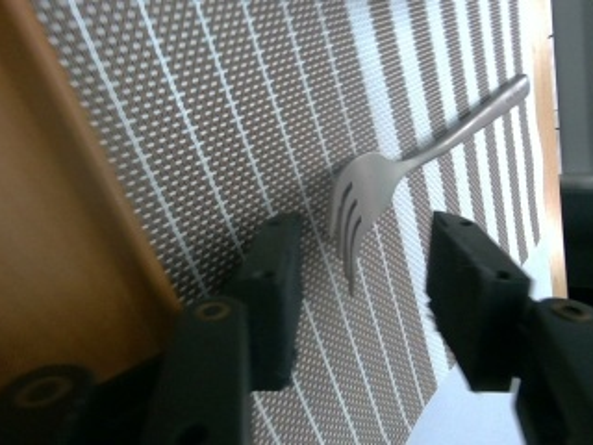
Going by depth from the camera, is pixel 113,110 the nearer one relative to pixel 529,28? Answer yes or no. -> Yes
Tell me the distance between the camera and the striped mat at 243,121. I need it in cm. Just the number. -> 10.0
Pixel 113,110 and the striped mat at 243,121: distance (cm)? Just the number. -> 3.0
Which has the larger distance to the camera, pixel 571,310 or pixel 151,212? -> pixel 151,212
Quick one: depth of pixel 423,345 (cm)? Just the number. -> 16.8
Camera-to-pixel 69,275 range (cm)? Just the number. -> 7.5
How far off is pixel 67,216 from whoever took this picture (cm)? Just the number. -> 7.4
